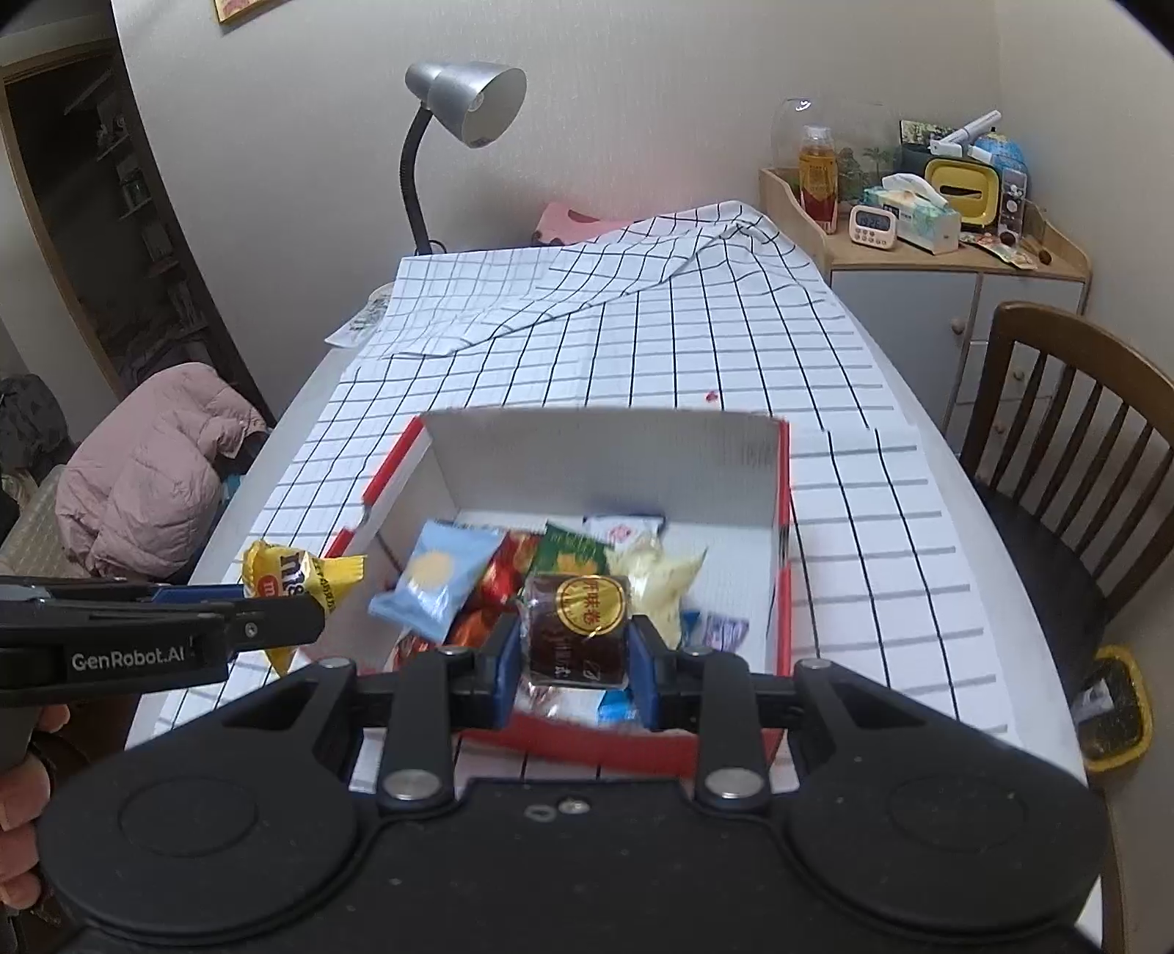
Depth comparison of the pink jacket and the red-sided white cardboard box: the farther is the pink jacket.
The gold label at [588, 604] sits 0.14 metres from the camera.
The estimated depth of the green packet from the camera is 0.39 metres.
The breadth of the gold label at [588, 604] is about 0.02 metres.
